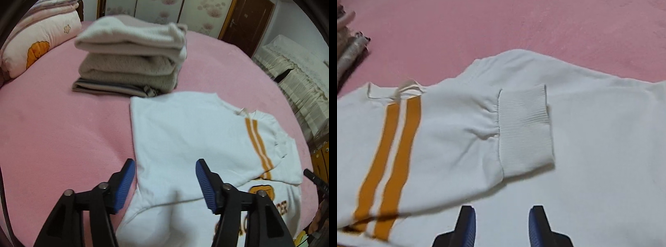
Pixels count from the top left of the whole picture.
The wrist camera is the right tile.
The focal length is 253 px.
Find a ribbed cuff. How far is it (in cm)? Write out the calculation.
Position in the image: (525, 127)
Edge pixels: (499, 135), (550, 128)
Span in pixels = sqrt((550 - 499)**2 + (135 - 128)**2) = 51 px
Real span ~ 4.5 cm
Depth = focal length * real span / span in pixels = 253 * 4.5 / 51 = 22.3 cm
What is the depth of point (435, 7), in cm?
50.8
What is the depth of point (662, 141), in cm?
17.6
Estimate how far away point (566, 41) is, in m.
0.29
